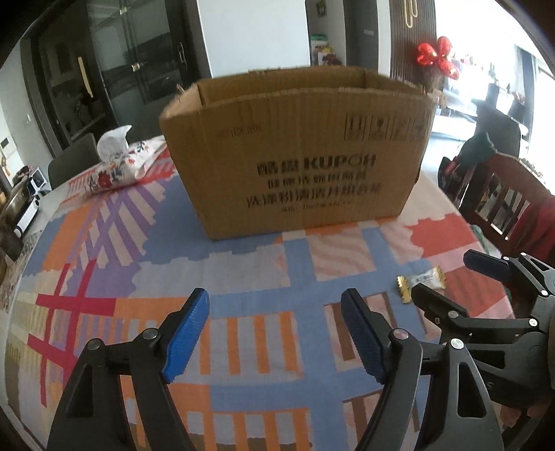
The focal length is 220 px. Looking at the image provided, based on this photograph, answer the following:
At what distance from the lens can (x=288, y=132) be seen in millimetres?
144

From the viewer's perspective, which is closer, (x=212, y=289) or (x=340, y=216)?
(x=212, y=289)

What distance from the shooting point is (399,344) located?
6.1 centimetres

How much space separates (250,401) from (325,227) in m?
0.189

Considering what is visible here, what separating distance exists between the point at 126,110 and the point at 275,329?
1.691 meters

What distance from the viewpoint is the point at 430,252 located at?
0.194 meters

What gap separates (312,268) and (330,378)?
0.341ft

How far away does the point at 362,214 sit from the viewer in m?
0.224

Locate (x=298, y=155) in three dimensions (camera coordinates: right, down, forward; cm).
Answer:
(1.7, -5.4, 16.0)

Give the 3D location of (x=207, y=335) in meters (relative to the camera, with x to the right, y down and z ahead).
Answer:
(-0.062, 0.096, 0.163)

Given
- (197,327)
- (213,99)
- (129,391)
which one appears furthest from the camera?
(213,99)

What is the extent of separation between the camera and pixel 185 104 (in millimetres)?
176

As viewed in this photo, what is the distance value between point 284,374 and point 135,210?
0.320 m

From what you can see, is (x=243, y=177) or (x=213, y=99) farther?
(x=213, y=99)

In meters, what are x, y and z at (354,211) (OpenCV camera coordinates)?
(0.081, -0.016, 0.217)

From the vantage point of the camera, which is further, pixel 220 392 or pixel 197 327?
pixel 220 392

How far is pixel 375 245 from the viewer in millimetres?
210

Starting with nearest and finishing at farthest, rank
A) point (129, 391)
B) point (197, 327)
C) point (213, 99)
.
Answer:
point (197, 327), point (129, 391), point (213, 99)

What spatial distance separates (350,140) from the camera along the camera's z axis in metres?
0.152

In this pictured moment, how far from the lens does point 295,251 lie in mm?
216

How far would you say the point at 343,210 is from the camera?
215 mm

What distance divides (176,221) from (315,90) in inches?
9.14

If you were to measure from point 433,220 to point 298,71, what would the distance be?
253 millimetres
